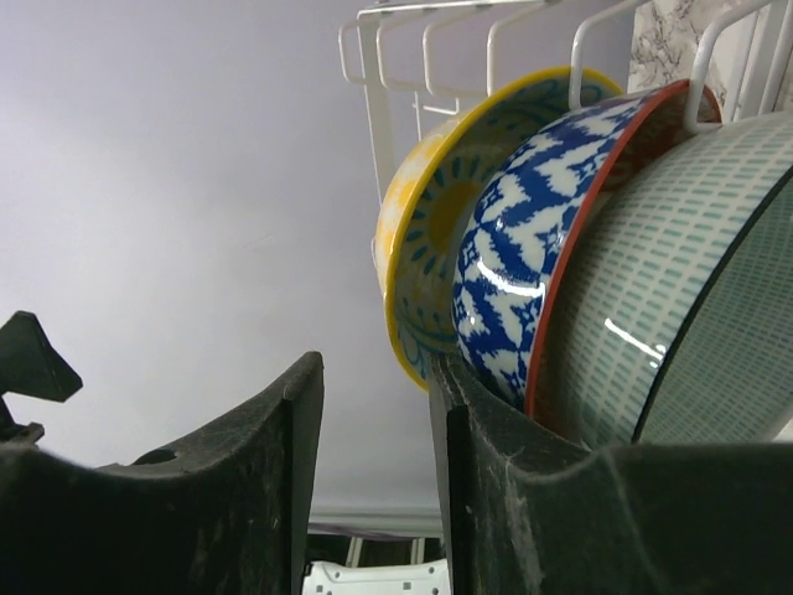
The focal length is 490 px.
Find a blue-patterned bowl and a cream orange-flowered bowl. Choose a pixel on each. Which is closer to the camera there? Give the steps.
Blue-patterned bowl: pixel (533, 211), depth ≈ 11.3 cm
Cream orange-flowered bowl: pixel (434, 192), depth ≈ 14.8 cm
Comparison: 11.3 < 14.8
Answer: blue-patterned bowl
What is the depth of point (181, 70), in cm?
51.3
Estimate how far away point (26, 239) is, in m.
0.63
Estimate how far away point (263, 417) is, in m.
0.09
